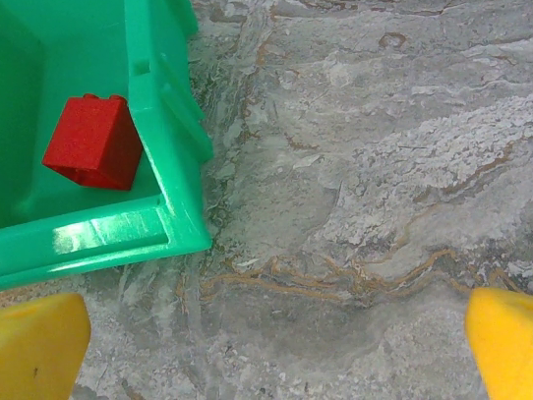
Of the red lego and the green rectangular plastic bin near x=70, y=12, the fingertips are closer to the red lego.
